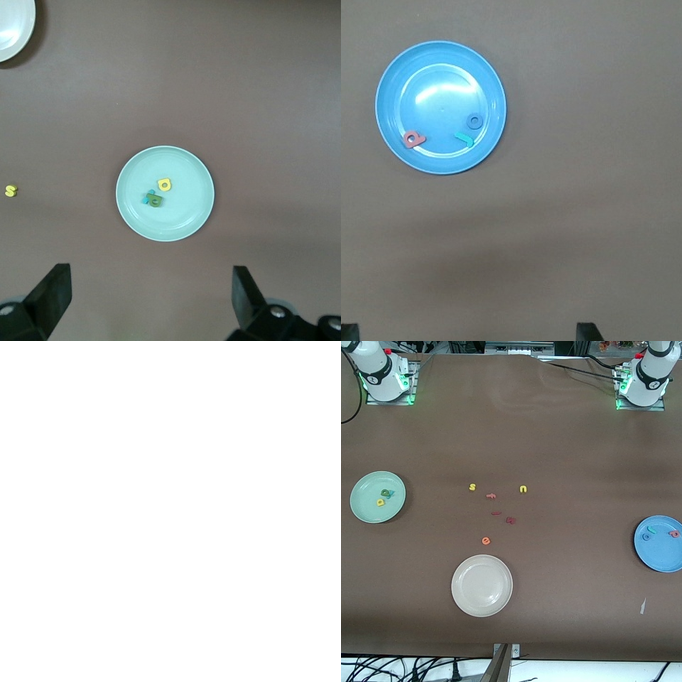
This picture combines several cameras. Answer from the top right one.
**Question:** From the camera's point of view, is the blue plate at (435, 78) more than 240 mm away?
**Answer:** yes

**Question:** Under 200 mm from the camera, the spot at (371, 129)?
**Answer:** no

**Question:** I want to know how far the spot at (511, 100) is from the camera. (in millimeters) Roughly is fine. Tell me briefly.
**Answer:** Maybe 584 mm.

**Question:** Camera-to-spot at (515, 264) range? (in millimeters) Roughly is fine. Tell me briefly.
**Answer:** I'd say 613 mm.

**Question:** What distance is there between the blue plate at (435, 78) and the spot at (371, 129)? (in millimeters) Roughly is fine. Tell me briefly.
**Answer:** They're about 127 mm apart.

